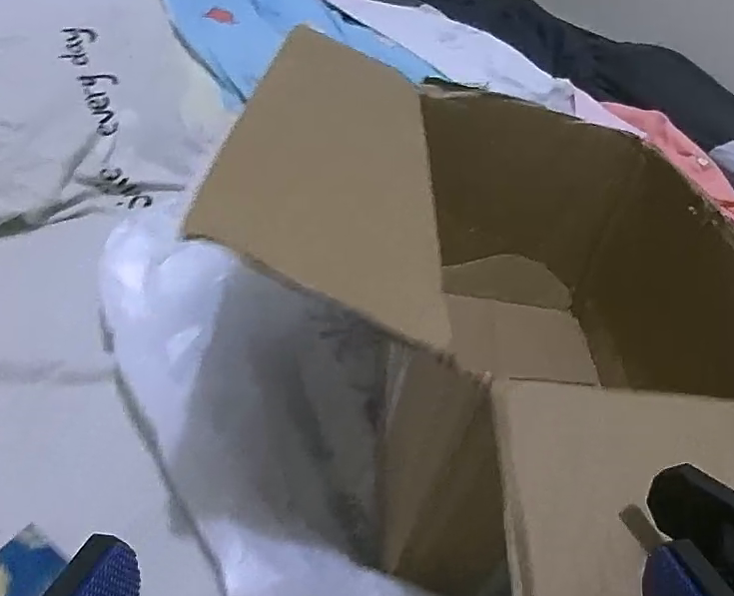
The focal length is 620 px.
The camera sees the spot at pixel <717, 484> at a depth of 11.4 centimeters.
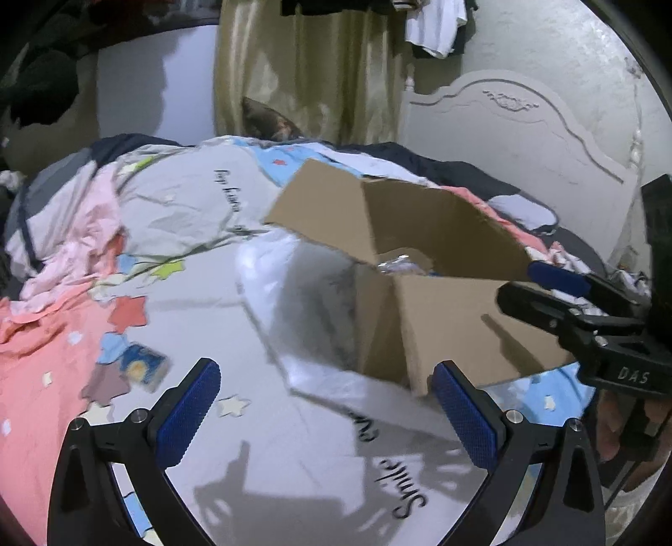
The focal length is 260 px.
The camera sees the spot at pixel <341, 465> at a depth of 19.5 centimeters.
